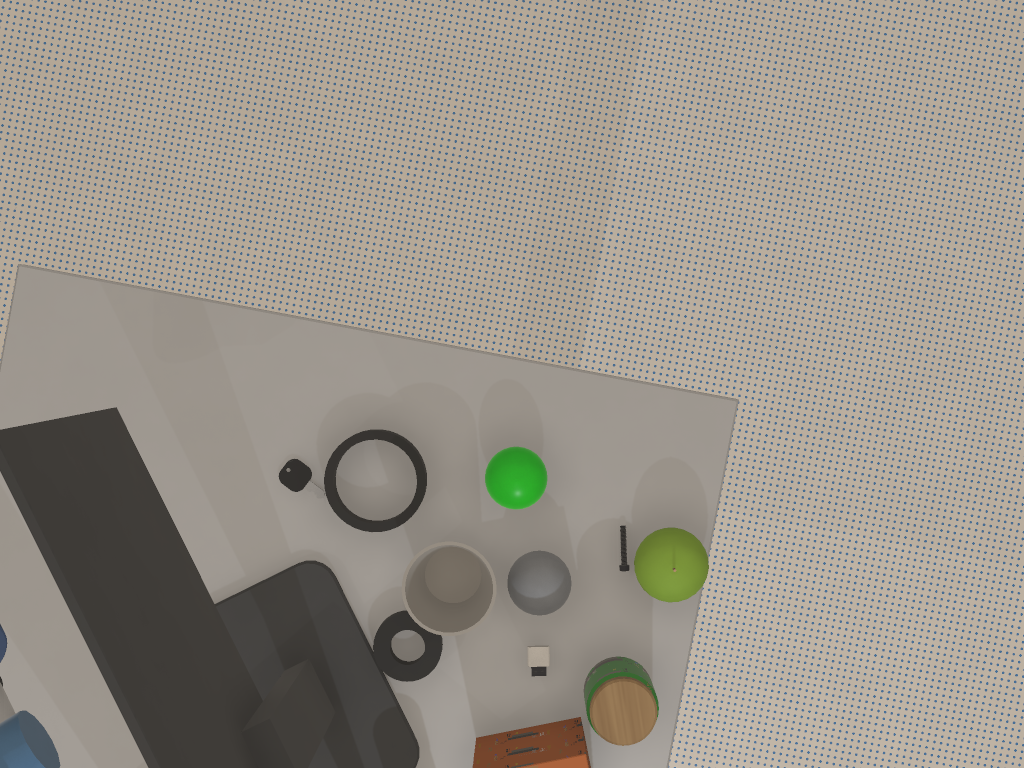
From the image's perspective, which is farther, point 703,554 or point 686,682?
point 686,682

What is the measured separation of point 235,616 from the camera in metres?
1.766

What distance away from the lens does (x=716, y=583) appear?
2616mm

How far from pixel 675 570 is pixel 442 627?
8.30 inches

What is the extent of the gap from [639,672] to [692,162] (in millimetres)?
1054

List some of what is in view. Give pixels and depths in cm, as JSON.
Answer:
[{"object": "plug", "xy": [538, 659], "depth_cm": 176.8}]

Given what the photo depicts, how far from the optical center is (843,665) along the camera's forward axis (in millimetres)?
2618

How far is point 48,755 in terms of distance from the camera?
55.39 inches

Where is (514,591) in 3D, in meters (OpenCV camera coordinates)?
(0.002, 0.186, 1.727)

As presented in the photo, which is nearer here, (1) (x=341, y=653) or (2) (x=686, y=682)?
(1) (x=341, y=653)

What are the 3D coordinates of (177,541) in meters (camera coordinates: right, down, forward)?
(-0.278, 0.131, 1.606)

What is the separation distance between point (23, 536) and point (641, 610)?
57.2 centimetres

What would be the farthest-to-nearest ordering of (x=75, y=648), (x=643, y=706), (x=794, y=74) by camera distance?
(x=794, y=74) > (x=75, y=648) > (x=643, y=706)

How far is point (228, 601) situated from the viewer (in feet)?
5.794

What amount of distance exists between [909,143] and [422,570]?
3.786 feet

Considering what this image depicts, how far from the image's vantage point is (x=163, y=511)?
5.277ft

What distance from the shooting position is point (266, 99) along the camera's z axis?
2.601 m

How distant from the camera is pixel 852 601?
2.615 meters
